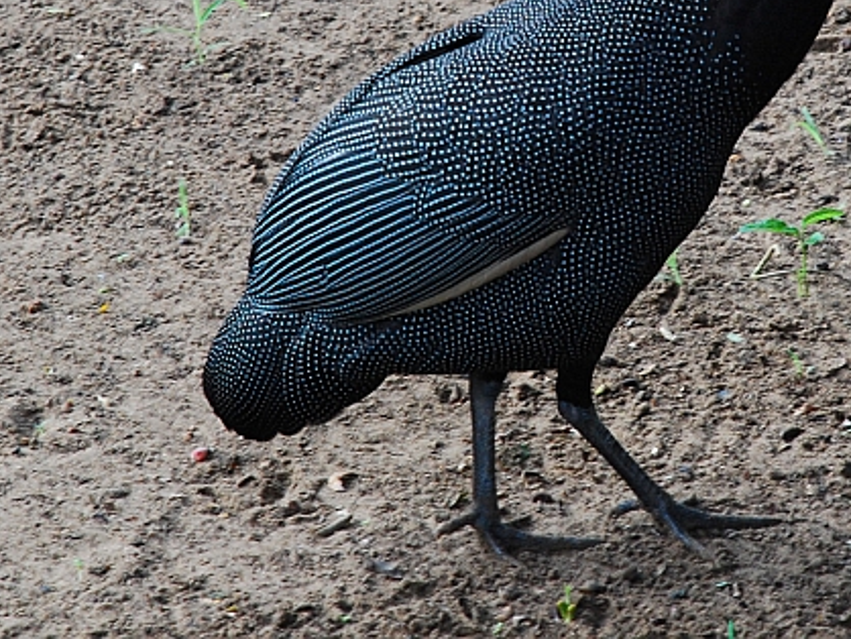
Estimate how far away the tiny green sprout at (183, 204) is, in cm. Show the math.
Edge pixels: (181, 177), (184, 239)
Real size ≈ 3.9 cm
Apparent size = √((184 − 181)² + (239 − 177)²) = 62 px
Focal length ≈ 8100 px
Distance from the camera = focal length × real size / apparent size = 8100 × 3.9 / 62 = 509.5 cm
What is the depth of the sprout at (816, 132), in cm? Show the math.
Edge pixels: (800, 107), (831, 156)
Real size ≈ 3.7 cm
Apparent size = √((831 − 800)² + (156 − 107)²) = 58 px
Distance from the camera = focal length × real size / apparent size = 8100 × 3.7 / 58 = 516.7 cm
